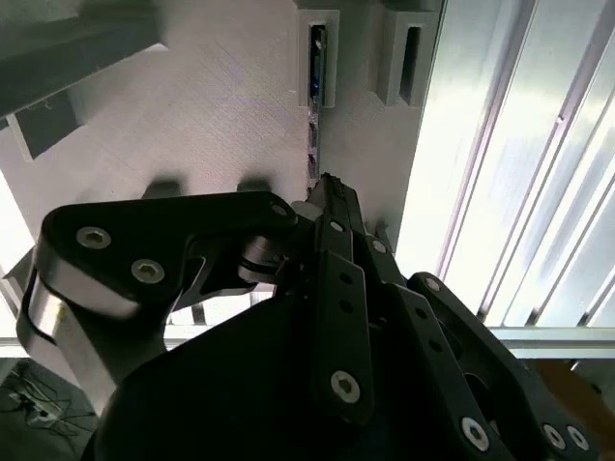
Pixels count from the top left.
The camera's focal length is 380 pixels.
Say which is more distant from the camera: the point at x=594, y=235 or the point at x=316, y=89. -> The point at x=594, y=235.
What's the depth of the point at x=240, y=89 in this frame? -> 17.2 centimeters.
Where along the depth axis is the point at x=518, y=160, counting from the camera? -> 20.3 centimeters.
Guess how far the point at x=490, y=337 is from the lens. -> 10.8 centimeters.
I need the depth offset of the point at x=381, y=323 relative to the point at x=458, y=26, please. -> -6.5 centimeters.
